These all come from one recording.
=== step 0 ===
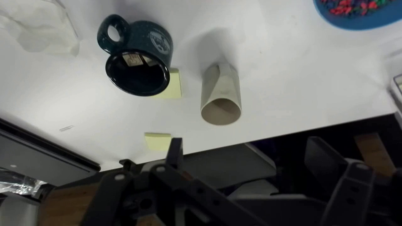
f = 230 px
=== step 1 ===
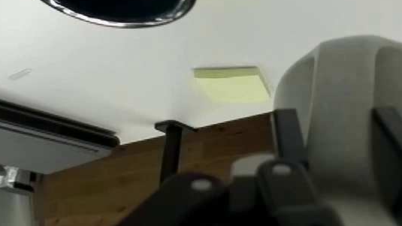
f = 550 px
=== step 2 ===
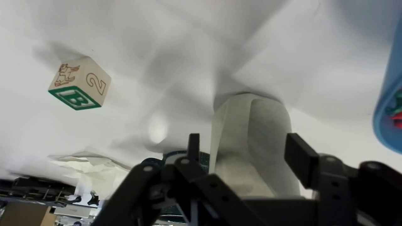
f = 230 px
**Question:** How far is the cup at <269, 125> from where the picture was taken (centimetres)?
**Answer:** 19.3

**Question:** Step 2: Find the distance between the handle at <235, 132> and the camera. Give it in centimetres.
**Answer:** 18.9

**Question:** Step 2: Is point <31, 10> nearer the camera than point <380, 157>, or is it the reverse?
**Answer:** point <31, 10>

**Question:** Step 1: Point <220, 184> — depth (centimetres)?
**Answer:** 12.4

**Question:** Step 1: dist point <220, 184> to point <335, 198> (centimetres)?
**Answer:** 5.2

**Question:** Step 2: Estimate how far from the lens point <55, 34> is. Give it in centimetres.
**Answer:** 16.9

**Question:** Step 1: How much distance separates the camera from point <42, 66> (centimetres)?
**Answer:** 67.4

